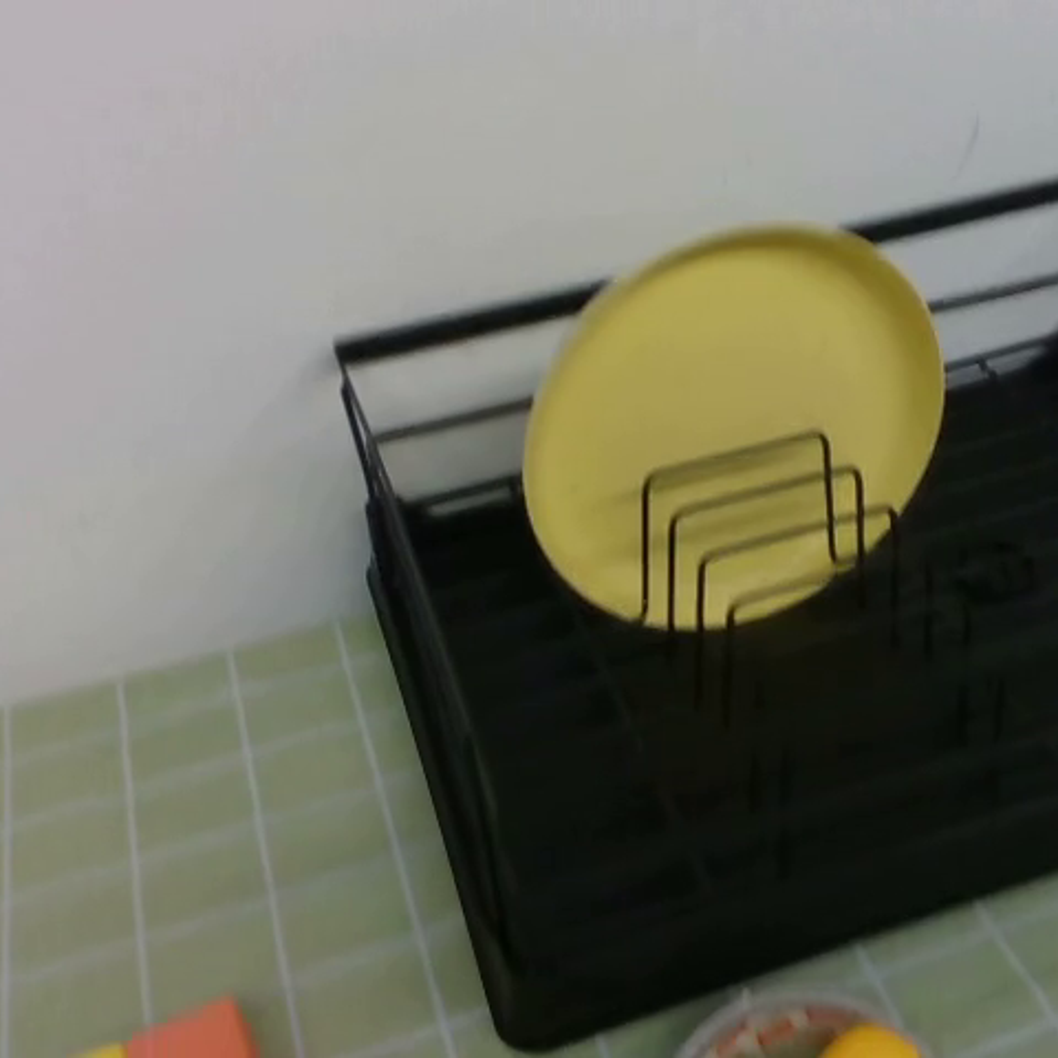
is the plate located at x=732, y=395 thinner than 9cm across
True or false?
false
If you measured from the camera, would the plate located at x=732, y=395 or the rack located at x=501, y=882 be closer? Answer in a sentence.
The rack is in front.
